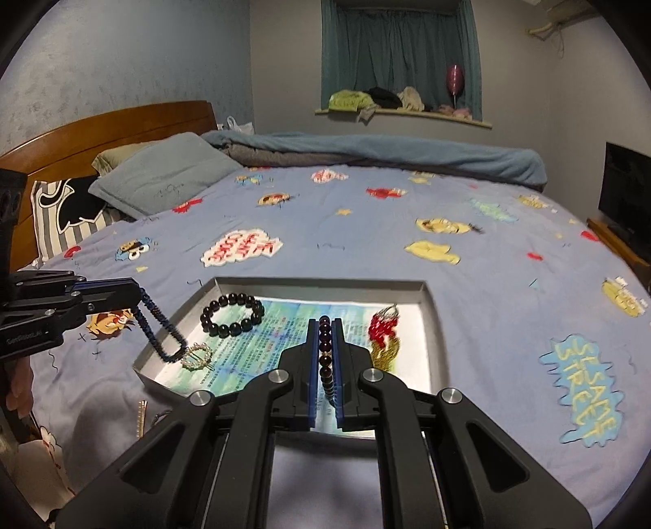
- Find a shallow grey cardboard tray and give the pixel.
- (438,326)
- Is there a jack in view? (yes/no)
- No.
